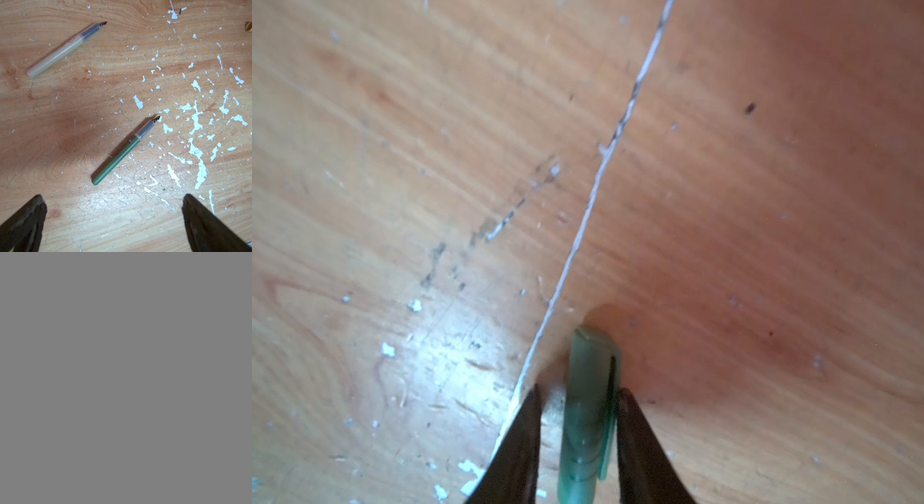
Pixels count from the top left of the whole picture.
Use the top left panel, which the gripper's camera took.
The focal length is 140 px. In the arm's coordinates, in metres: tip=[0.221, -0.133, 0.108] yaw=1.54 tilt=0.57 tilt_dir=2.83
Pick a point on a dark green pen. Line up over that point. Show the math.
Dark green pen: at (125, 150)
Spot straight below the gripper: (98, 167)
Error right in the picture ≈ 0.034 m
Error up in the picture ≈ 0.022 m
Picture right, in the arm's axes = (cos(yaw), sin(yaw)) = (cos(1.54), sin(1.54)) = (0.031, 1.000)
Picture up, in the arm's axes = (-sin(yaw), cos(yaw)) = (-1.000, 0.031)
Move = error right × picture right + error up × picture up = 0.034 × (0.031, 1.000) + 0.022 × (-1.000, 0.031) = (-0.021, 0.035) m
Target = tip + move = (0.221, -0.133) + (-0.021, 0.035) = (0.200, -0.098) m
Length of the move = √((-0.021)² + 0.035²) = 0.041 m
Lined up before the move (within 0.02 m)? 0.041 ≥ 0.02, so no
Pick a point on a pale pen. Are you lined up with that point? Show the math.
Pale pen: at (62, 50)
Spot straight below the gripper: (98, 167)
Error right in the picture ≈ -0.046 m
Error up in the picture ≈ 0.141 m
Picture right, in the arm's axes = (cos(yaw), sin(yaw)) = (cos(1.54), sin(1.54)) = (0.031, 1.000)
Picture up, in the arm's axes = (-sin(yaw), cos(yaw)) = (-1.000, 0.031)
Move = error right × picture right + error up × picture up = -0.046 × (0.031, 1.000) + 0.141 × (-1.000, 0.031) = (-0.142, -0.042) m
Target = tip + move = (0.221, -0.133) + (-0.142, -0.042) = (0.079, -0.175) m
Length of the move = √((-0.142)² + (-0.042)²) = 0.148 m
Lined up (within 0.02 m)? 0.148 ≥ 0.02, so no
